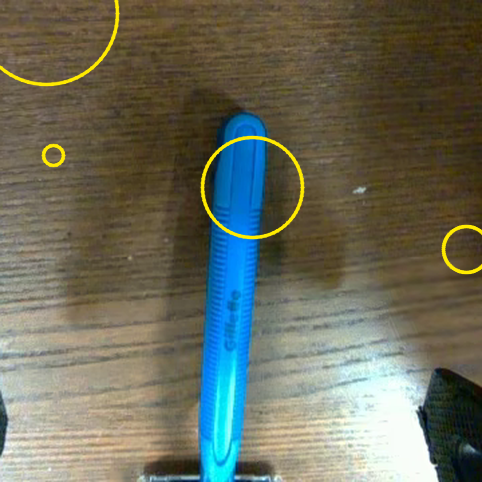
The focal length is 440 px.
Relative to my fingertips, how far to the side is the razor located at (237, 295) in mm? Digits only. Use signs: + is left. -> -5
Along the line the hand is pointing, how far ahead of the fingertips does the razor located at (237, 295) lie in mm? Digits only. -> 13
